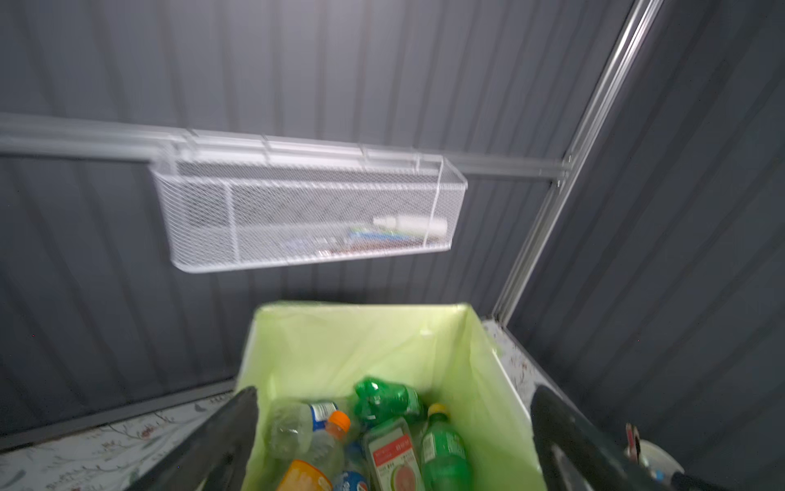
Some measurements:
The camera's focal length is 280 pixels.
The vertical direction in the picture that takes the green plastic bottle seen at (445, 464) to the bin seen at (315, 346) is up.
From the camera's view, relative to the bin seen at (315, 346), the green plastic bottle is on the right.
